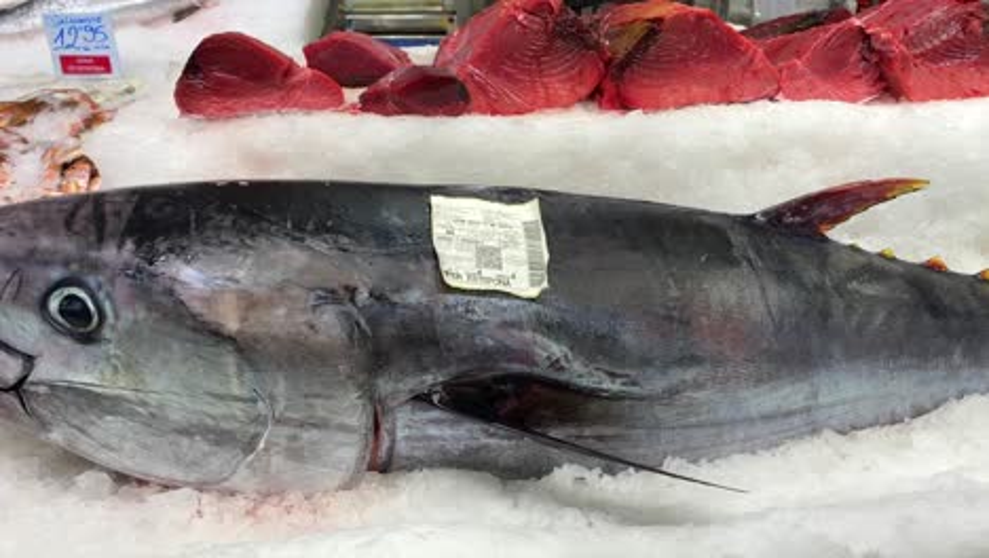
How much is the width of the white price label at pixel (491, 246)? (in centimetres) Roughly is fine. 10 centimetres
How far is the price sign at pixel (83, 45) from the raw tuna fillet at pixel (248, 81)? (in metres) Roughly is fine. 0.26 metres
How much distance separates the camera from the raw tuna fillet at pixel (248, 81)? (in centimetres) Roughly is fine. 163 centimetres
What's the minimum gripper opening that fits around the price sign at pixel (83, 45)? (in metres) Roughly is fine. 0.09 metres
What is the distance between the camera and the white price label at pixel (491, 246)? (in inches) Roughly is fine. 47 inches
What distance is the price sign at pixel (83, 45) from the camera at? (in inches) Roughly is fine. 69 inches
